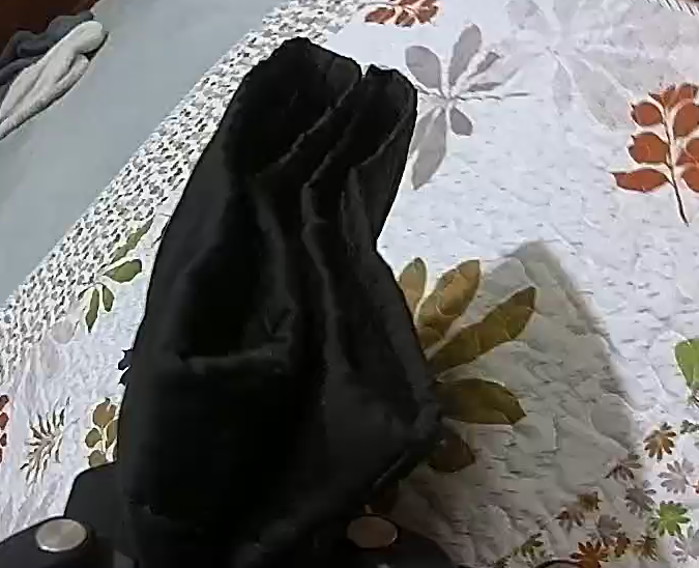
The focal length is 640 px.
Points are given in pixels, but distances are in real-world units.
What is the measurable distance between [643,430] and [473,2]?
0.366 m

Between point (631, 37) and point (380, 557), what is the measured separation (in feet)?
1.198

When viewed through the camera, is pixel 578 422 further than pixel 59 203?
No

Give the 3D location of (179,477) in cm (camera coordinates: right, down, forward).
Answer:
(-2.1, 2.5, 7.6)

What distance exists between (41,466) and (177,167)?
331 millimetres

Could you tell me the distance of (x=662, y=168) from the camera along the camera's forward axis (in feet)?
0.941

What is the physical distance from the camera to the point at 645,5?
34.8 centimetres

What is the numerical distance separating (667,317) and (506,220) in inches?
4.33

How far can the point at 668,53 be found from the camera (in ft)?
1.046

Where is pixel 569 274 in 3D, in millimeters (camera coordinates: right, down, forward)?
(103, -3, 285)

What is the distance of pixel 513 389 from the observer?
0.267m

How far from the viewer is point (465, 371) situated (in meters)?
0.288

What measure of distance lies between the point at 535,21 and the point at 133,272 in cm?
42.0

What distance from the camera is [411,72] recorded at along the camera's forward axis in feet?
1.540

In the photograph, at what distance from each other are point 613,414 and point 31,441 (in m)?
0.506

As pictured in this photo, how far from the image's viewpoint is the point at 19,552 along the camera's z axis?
6.7cm

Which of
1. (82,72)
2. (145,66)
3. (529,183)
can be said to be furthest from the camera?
(82,72)

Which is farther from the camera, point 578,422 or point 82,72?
point 82,72

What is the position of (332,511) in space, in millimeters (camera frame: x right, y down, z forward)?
(-1, 30, 80)

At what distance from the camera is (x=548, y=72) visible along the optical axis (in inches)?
14.72

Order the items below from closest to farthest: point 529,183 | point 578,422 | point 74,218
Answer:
point 578,422, point 529,183, point 74,218

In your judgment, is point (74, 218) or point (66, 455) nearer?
point (66, 455)

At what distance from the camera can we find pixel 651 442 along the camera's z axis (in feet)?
0.713
